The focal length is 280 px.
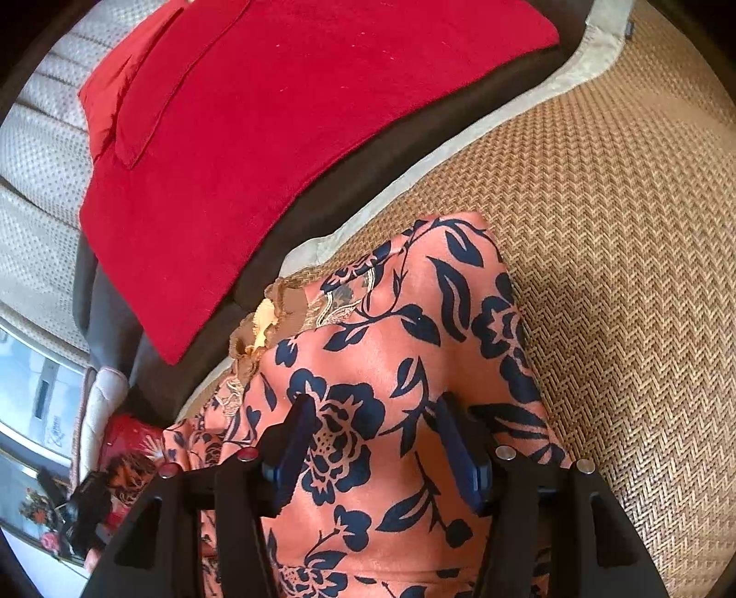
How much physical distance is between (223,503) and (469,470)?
0.066m

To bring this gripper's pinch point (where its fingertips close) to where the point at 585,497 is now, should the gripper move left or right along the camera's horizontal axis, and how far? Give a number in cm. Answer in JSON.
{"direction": "right", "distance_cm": 5.3}

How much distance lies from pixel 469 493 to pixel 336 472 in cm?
6.1

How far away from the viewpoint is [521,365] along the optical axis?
93 mm

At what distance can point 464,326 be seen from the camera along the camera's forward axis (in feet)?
0.345

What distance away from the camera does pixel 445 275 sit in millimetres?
109

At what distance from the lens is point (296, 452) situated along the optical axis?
83 millimetres

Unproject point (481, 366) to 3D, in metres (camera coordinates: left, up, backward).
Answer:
(-0.041, -0.017, -0.100)

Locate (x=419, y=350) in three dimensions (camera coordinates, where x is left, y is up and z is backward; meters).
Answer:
(-0.018, -0.011, -0.106)

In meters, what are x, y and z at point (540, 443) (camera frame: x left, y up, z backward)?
(-0.059, -0.043, -0.080)

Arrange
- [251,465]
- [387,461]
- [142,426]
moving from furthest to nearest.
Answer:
[142,426] > [387,461] > [251,465]

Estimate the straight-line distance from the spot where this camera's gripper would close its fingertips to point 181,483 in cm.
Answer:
9.1

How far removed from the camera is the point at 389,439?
10.1 centimetres

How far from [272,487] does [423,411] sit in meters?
0.060

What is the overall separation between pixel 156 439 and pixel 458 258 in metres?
0.722

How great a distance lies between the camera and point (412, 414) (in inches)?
3.97

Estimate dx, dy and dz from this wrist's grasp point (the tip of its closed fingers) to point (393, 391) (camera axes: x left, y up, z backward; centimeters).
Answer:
(-0.7, 1.0, 2.4)

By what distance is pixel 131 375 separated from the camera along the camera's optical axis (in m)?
0.490

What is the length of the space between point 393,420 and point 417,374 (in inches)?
0.78

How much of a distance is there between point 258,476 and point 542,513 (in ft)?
0.269

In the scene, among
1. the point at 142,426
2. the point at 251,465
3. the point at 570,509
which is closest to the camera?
the point at 570,509

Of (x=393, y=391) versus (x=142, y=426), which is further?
(x=142, y=426)

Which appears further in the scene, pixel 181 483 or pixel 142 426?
pixel 142 426

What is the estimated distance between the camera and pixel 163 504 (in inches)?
1.86

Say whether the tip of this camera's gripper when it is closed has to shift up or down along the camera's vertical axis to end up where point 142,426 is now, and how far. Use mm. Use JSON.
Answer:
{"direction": "down", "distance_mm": 207}

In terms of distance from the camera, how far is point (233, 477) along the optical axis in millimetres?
62

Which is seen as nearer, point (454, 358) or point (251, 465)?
point (251, 465)
